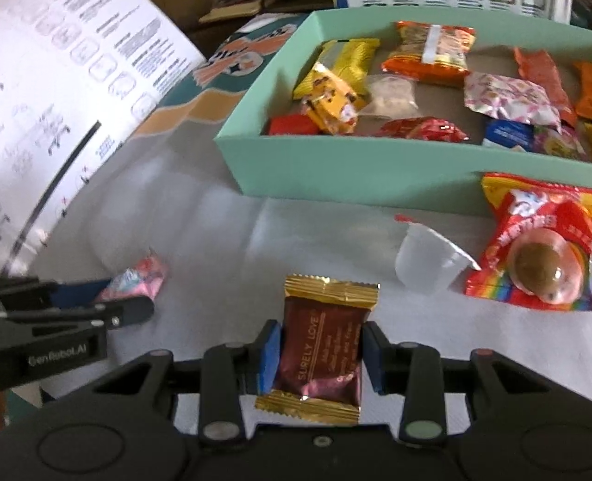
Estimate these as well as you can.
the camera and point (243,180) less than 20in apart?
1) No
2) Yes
2
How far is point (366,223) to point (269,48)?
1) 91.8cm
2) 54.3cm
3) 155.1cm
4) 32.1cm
4
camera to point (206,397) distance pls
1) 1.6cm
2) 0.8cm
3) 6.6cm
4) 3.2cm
3
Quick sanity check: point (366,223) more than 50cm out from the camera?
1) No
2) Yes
1
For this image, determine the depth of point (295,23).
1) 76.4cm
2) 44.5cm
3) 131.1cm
2
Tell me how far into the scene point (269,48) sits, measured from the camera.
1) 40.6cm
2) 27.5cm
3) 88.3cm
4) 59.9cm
1
